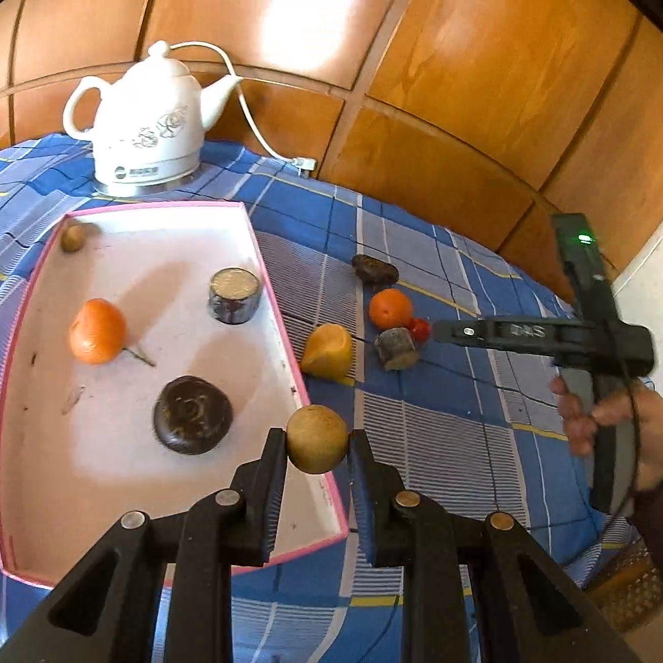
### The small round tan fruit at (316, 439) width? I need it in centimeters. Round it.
I'd estimate 2 centimeters.

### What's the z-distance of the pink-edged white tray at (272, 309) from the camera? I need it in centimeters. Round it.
22 centimeters from the camera.

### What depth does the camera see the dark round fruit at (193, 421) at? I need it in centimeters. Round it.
Somewhere near 15 centimeters.

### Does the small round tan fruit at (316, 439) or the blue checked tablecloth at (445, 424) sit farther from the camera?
The blue checked tablecloth, by depth.

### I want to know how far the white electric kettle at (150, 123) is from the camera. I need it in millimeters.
Around 239 millimeters.

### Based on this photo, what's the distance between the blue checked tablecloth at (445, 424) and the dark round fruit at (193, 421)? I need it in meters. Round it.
Just about 0.20 meters.

